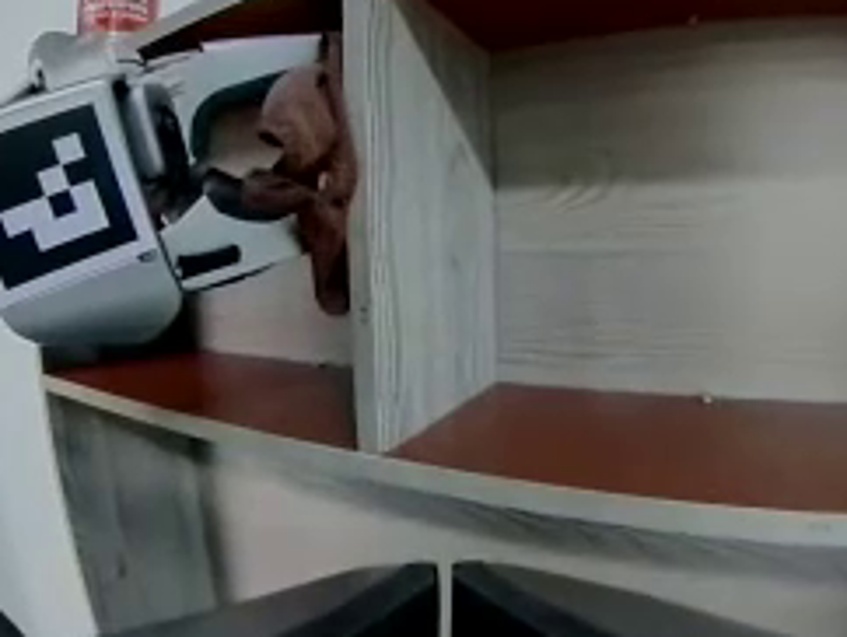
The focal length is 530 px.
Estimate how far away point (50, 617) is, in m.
0.797
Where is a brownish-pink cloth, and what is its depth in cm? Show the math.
Position in the image: (306, 124)
Edge pixels: (268, 171), (356, 176)
Span in the image = sqrt((356 - 268)^2 + (176 - 171)^2) = 88 px
Real span: about 3.3 cm
Distance from the camera = focal length * real span / span in the image = 530 * 3.3 / 88 = 19.9 cm
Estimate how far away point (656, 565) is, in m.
0.286
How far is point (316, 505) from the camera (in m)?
0.406
